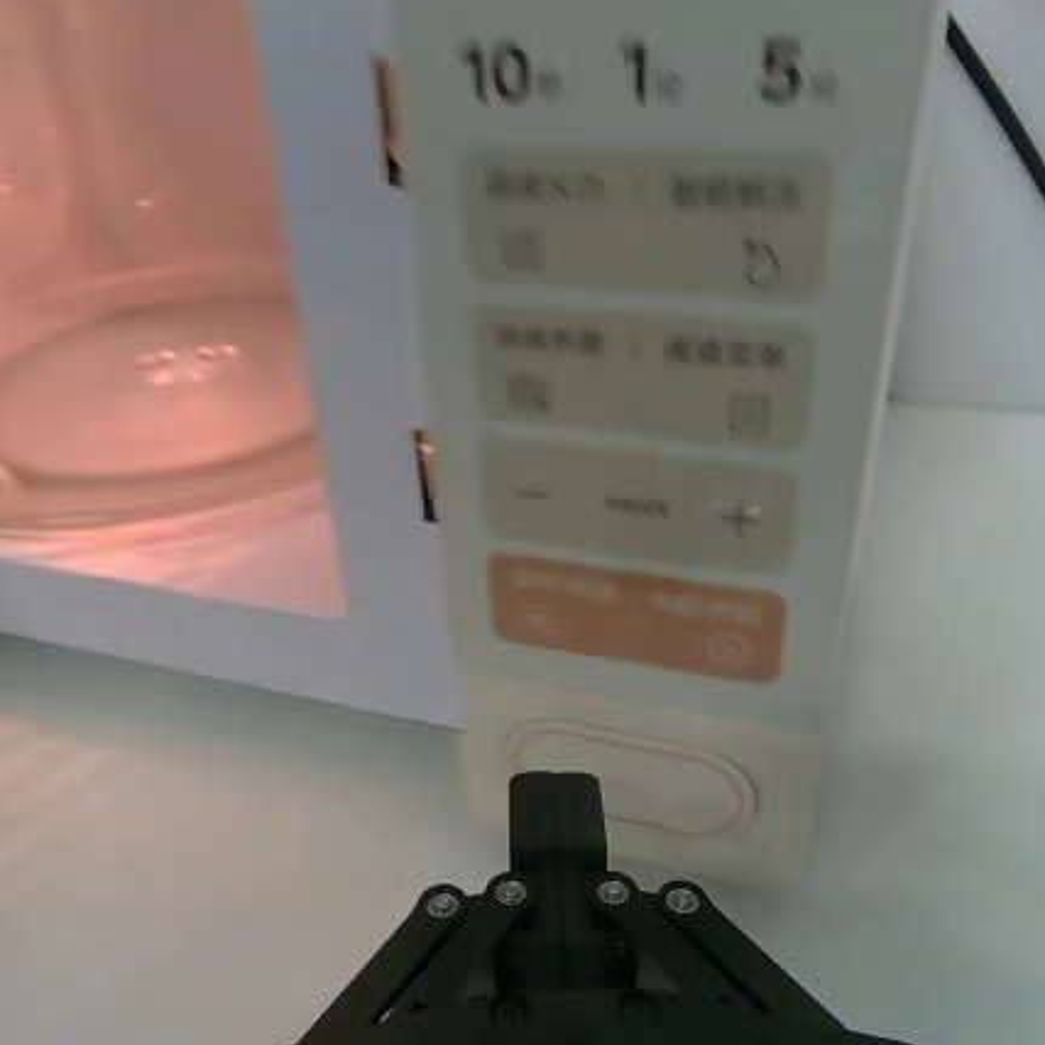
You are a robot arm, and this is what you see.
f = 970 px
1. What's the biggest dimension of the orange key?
2.3in
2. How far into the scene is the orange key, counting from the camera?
7.5in
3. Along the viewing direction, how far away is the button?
8.4in
